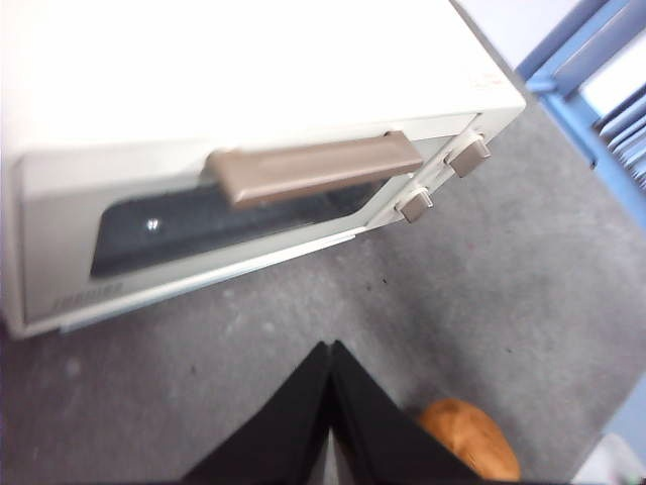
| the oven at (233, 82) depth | 9 inches |
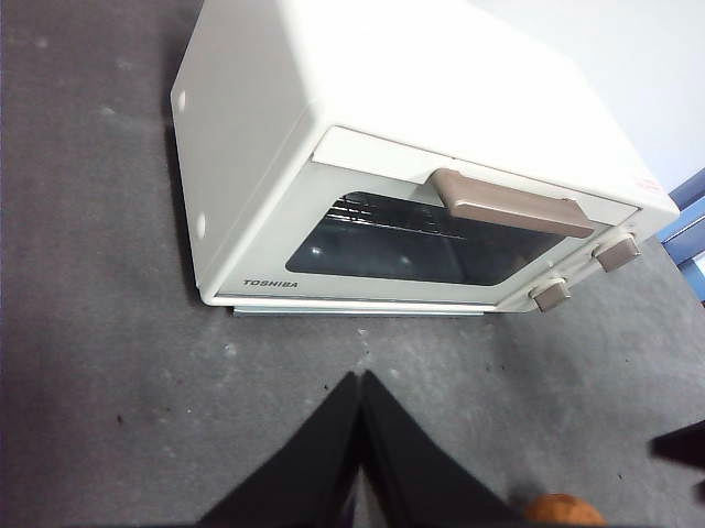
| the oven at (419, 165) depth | 11 inches |
